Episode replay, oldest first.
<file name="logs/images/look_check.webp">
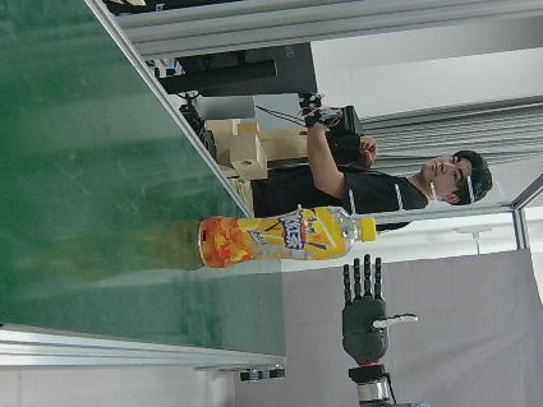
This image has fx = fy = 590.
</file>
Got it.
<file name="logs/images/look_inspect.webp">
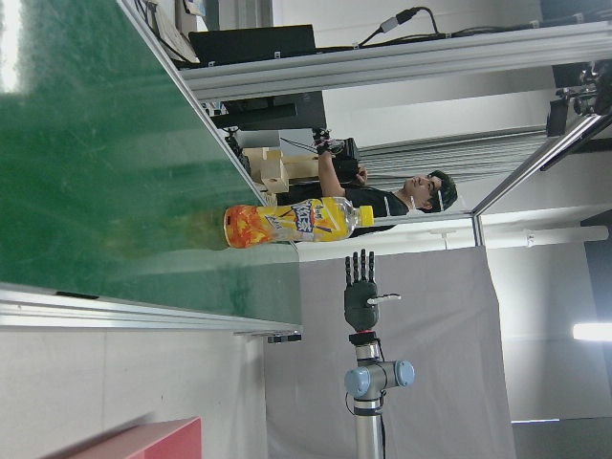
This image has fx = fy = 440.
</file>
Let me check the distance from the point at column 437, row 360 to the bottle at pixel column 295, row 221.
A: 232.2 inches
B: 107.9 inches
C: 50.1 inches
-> C
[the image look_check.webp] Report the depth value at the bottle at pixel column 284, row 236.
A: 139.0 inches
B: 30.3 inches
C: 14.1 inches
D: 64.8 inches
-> B
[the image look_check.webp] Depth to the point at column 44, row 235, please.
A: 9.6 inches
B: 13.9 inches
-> B
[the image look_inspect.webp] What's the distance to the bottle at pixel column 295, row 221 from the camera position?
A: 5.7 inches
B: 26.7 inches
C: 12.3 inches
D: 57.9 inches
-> B
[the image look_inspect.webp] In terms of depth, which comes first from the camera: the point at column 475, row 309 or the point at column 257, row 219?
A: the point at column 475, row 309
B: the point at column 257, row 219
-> B
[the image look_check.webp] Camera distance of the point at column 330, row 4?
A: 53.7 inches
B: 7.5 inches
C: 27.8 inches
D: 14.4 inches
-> C
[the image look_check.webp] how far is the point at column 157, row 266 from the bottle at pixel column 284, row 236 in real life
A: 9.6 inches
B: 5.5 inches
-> A
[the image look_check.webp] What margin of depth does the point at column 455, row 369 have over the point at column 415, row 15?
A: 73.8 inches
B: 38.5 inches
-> B
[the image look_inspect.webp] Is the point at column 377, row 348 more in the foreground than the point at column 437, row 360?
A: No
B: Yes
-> B
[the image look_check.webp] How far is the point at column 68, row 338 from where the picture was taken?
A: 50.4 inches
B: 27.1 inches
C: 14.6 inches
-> C
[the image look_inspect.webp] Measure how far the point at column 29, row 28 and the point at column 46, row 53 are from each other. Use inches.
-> 0.6 inches
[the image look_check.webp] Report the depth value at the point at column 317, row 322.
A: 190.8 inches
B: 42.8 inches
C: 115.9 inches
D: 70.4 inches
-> D
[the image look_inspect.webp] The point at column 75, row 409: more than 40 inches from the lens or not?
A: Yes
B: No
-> B
